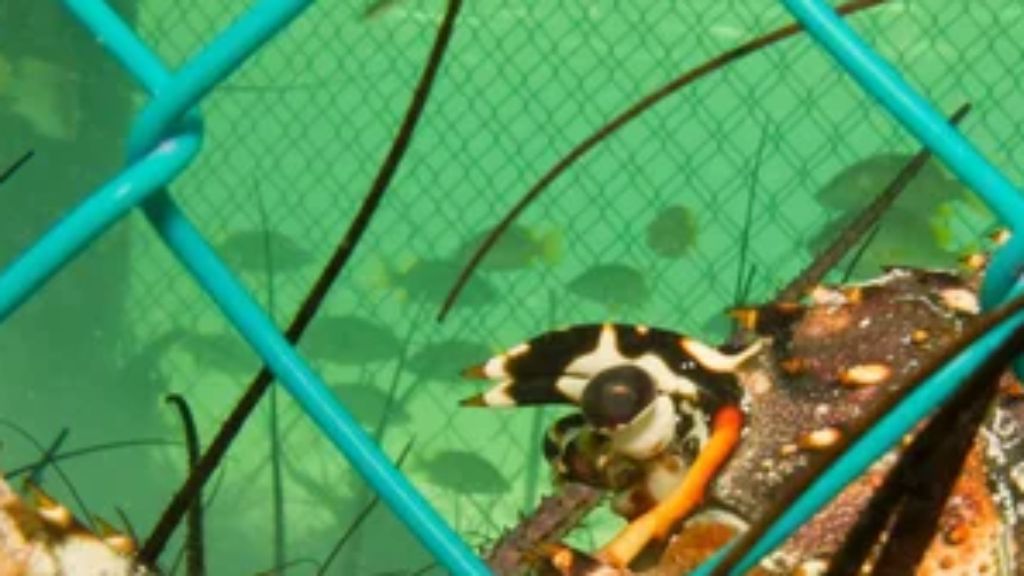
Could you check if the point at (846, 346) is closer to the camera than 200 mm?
No
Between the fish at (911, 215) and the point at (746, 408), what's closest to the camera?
The point at (746, 408)
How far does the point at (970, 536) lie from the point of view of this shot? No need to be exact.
Approximately 266 mm
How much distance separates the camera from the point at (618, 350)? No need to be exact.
Approximately 287 mm
